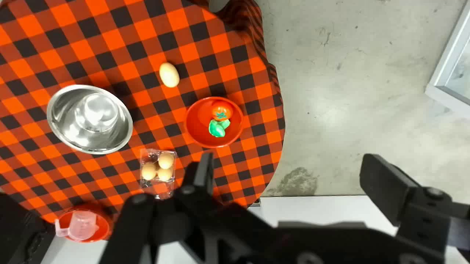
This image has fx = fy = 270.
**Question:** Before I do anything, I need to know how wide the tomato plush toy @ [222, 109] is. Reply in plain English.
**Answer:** Around 5.7 cm, I'd say.

